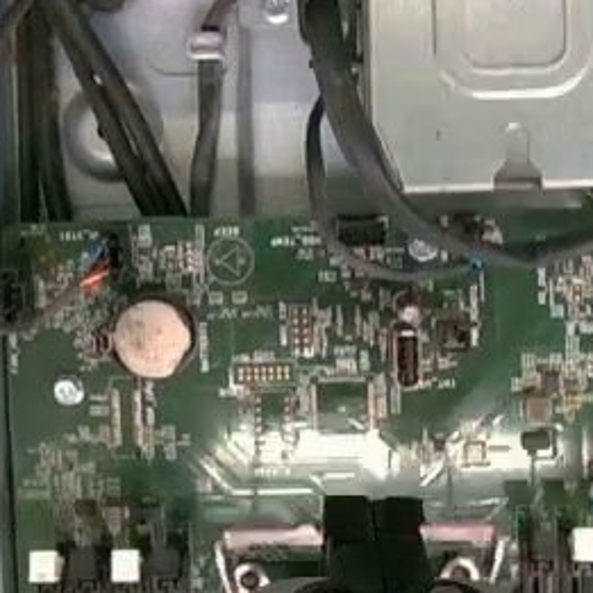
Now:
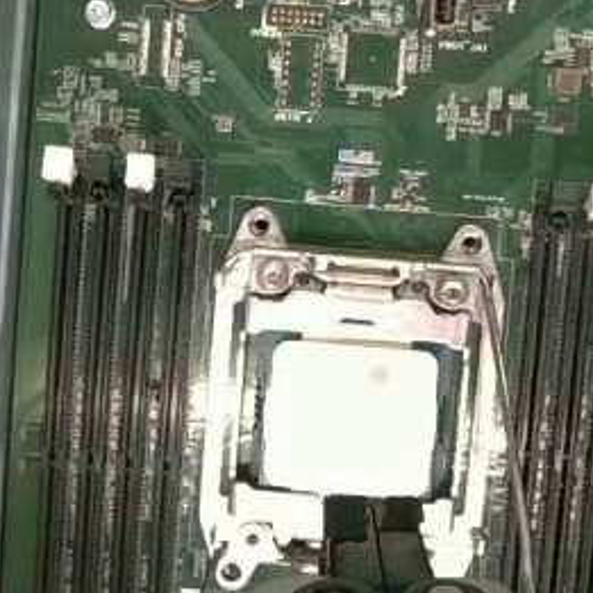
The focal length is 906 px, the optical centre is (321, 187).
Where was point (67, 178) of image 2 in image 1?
[53, 577]
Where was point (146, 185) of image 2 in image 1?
[133, 577]
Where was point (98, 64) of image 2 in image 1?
[73, 439]
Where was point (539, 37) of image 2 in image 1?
[505, 366]
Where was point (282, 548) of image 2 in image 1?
out of view
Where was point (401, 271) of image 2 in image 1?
out of view
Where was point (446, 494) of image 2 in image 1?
out of view
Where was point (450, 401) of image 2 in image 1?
out of view
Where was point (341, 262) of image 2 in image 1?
out of view
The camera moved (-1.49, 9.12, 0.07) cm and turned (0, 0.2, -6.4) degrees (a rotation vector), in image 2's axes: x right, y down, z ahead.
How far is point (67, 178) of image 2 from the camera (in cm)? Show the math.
In image 1: (53, 577)
Lens distortion: small
With the camera's turn undone = (53, 577) rotated by (0, -0.2, 6.4) degrees = (8, 545)
Shift in y = 545 - 178 = 367 px
Pixels from centre = 545 - 187 = 358 px
Depth = (focal length * move down - pixels from centre * move ahead) / shift = (906 * 9.12 - 358 * 0.07) / 367 = (8262.72 - 25.06) / 367 = 8237.66 / 367 = 22.4 cm
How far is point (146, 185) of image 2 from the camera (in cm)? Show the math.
In image 1: (133, 577)
Lens distortion: small
With the camera's turn undone = (133, 577) rotated by (0, -0.2, 6.4) degrees = (87, 554)
Shift in y = 554 - 185 = 369 px
Pixels from centre = 554 - 187 = 367 px
Depth = (focal length * move down - pixels from centre * move ahead) / shift = (906 * 9.12 - 367 * 0.07) / 369 = (8262.72 - 25.69) / 369 = 8237.03 / 369 = 22.3 cm
